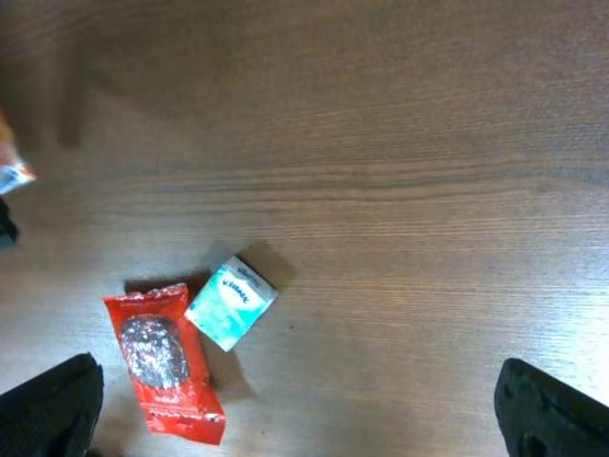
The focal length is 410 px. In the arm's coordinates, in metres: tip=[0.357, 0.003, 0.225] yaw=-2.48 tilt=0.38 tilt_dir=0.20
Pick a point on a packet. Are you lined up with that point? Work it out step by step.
Packet: at (157, 335)
Going straight down, the gripper lands at: (404, 198)
Offset right in the picture ≈ -0.216 m
Offset up in the picture ≈ -0.144 m
Picture right, in the arm's axes = (cos(yaw), sin(yaw)) = (cos(-2.48), sin(-2.48)) = (-0.789, -0.614)
Picture up, in the arm's axes = (-sin(yaw), cos(yaw)) = (0.614, -0.789)
Move = offset right × picture right + offset up × picture up = -0.216 × (-0.789, -0.614) + (-0.144) × (0.614, -0.789) = (0.082, 0.246) m
Target = tip + move = (0.357, 0.003) + (0.082, 0.246) = (0.439, 0.249) m
Length of the move = √(0.082² + 0.246²) = 0.259 m
Lined up (within 0.02 m)? 0.259 ≥ 0.02, so no
